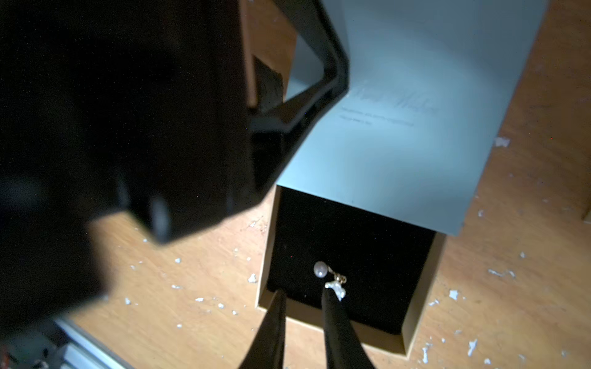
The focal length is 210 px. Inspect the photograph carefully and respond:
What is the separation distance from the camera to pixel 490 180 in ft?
0.391

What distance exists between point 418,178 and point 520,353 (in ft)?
0.459

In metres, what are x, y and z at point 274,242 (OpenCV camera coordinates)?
(-0.014, 0.034, 0.128)

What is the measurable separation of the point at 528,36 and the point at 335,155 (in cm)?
8.2

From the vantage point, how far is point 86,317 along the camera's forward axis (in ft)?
0.661

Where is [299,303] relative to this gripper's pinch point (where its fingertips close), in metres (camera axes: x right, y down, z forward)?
(0.001, 0.020, 0.034)

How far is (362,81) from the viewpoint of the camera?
0.298 feet

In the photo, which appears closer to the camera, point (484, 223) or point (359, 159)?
point (359, 159)

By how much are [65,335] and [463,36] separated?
0.378 meters

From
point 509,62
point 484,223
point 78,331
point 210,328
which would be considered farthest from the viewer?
point 78,331

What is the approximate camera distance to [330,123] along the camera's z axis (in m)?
0.096

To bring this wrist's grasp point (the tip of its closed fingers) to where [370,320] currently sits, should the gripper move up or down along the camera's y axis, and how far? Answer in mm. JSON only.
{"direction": "down", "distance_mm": 27}

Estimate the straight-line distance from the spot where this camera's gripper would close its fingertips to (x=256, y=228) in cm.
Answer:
6.7

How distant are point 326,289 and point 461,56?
0.370 ft

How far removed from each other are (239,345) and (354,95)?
0.643ft

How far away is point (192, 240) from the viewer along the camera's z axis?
0.164 m

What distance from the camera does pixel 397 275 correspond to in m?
0.118

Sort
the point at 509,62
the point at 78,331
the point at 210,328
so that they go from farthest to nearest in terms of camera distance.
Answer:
the point at 78,331 > the point at 210,328 > the point at 509,62

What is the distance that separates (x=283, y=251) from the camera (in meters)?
0.128

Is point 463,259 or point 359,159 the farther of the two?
point 463,259

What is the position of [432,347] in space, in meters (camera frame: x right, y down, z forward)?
(0.092, 0.105, 0.141)

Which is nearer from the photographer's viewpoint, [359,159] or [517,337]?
[359,159]

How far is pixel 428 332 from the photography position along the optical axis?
0.140m

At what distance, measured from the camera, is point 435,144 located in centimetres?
9.0

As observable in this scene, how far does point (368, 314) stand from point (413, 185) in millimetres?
80

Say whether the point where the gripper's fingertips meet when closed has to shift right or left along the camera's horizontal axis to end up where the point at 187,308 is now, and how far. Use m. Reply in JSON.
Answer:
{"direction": "left", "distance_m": 0.095}

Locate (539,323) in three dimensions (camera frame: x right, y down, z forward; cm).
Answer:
(14.8, 8.0, 12.6)
